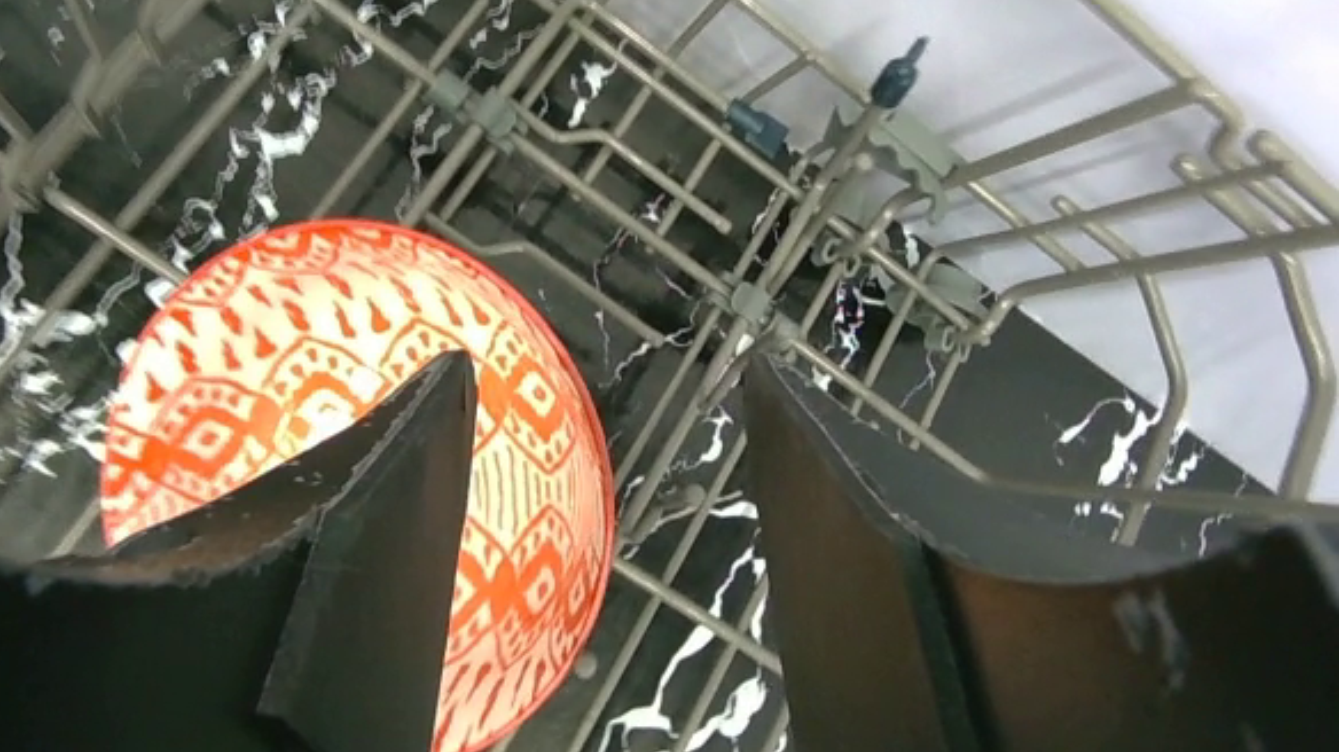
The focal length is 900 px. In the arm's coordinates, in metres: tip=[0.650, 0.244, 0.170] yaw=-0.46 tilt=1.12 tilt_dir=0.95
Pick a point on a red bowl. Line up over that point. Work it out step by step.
Red bowl: pixel (308, 322)
Spot straight below the gripper: (519, 397)
Gap right in the image ≈ -0.049 m
Gap up in the image ≈ 0.017 m
Image right, in the arm's axes = (cos(yaw), sin(yaw)) = (cos(-0.46), sin(-0.46)) = (0.896, -0.444)
Image up, in the arm's axes = (-sin(yaw), cos(yaw)) = (0.444, 0.896)
Move = gap right · image right + gap up · image up = -0.049 · (0.896, -0.444) + 0.017 · (0.444, 0.896) = (-0.036, 0.037) m
Goal = tip + move = (0.650, 0.244) + (-0.036, 0.037) = (0.614, 0.281) m
Length of the move = √((-0.036)² + 0.037²) = 0.052 m
Lined up before the move (within 0.02 m)? 0.052 ≥ 0.02, so no
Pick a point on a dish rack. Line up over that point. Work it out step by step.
Dish rack: pixel (821, 241)
Spot straight below the gripper: (519, 397)
Gap right in the image ≈ 0.120 m
Gap up in the image ≈ 0.059 m
Image right, in the arm's axes = (cos(yaw), sin(yaw)) = (cos(-0.46), sin(-0.46)) = (0.896, -0.444)
Image up, in the arm's axes = (-sin(yaw), cos(yaw)) = (0.444, 0.896)
Move = gap right · image right + gap up · image up = 0.120 · (0.896, -0.444) + 0.059 · (0.444, 0.896) = (0.134, 0.000) m
Goal = tip + move = (0.650, 0.244) + (0.134, 0.000) = (0.784, 0.244) m
Length of the move = √(0.134² + 0.000²) = 0.134 m
Lined up before the move (within 0.02 m)? 0.134 ≥ 0.02, so no
